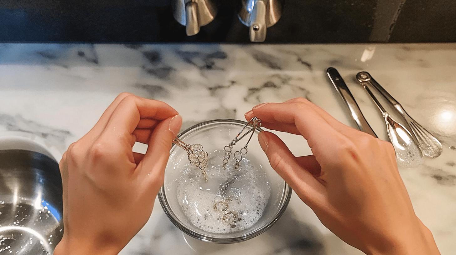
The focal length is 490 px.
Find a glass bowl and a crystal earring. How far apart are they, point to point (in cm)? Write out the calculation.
Glass bowl: pixel (242, 190), depth ~ 45.0 cm
Crystal earring: pixel (235, 140), depth ~ 46.0 cm
Difference in the image plane ~ 4.5 cm
Depth difference = 46.0 - 45.0 = 1.0 cm
Distance = sqrt(difference in the image plane**2 + depth difference**2) = sqrt(4.5**2 + 1.0**2) = 4.6 cm
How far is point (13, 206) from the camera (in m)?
0.500
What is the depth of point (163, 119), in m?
0.420
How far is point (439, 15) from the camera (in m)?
0.540
